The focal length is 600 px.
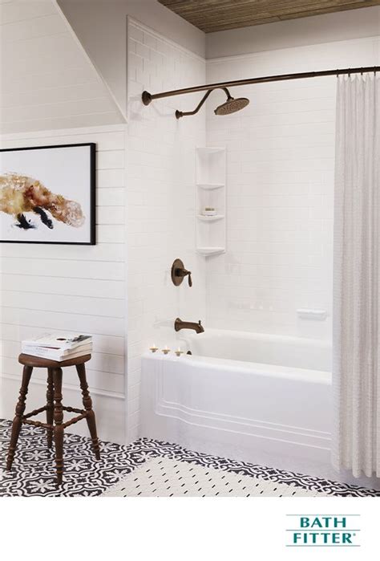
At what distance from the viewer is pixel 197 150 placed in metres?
4.17

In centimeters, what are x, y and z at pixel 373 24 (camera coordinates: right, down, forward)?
(112, -156, 369)

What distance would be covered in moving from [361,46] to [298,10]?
45cm

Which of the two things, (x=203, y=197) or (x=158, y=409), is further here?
(x=203, y=197)

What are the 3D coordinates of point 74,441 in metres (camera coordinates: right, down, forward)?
(-0.69, 0.96, 3.61)

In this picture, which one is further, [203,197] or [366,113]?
[203,197]

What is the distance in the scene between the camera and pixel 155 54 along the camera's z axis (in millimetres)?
3633

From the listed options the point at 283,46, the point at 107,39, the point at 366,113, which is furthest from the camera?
the point at 283,46

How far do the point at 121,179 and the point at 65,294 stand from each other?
81 cm

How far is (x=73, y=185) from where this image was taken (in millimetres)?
3561

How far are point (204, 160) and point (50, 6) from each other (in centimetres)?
163

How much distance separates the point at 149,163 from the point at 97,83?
567 mm

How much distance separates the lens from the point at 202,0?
142 inches

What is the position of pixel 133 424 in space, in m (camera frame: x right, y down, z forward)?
(-0.34, 0.85, 3.59)

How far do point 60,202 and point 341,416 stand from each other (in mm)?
2001

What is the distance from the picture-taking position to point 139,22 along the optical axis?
11.4 ft

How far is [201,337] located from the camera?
414cm

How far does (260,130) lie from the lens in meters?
4.14

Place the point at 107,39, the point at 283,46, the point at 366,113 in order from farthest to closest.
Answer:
1. the point at 283,46
2. the point at 107,39
3. the point at 366,113

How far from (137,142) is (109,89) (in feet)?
1.14

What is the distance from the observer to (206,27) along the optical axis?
410 cm

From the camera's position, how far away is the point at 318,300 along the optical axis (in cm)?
401
